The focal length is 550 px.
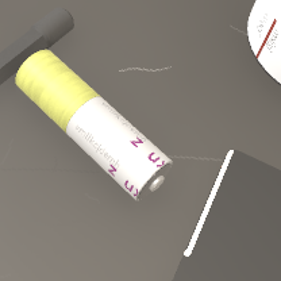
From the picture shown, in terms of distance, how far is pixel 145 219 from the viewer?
0.152 metres

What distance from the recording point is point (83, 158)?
6.25 inches

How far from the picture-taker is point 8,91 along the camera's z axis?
6.55 inches

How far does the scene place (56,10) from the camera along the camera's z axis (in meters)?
0.175

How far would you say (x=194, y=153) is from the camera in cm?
16.5
